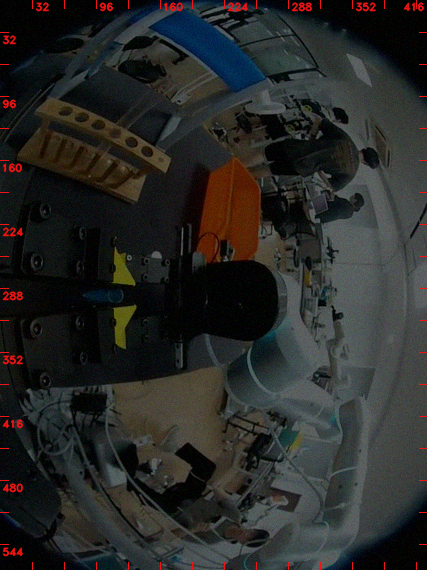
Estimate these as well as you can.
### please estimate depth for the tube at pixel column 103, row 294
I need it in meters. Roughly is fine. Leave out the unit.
0.1

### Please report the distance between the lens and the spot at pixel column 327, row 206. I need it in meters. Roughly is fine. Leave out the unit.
2.1

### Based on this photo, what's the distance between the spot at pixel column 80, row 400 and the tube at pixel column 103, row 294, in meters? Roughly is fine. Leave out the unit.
1.0

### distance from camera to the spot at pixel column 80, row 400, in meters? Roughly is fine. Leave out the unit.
0.7

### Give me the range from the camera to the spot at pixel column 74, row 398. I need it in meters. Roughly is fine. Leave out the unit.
0.7

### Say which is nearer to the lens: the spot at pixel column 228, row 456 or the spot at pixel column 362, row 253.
spot at pixel column 228, row 456

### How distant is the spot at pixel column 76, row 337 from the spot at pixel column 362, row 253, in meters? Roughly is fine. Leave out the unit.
5.5

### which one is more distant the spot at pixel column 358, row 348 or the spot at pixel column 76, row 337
spot at pixel column 358, row 348

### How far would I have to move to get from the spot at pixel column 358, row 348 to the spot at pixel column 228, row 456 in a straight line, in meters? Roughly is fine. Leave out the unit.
3.9

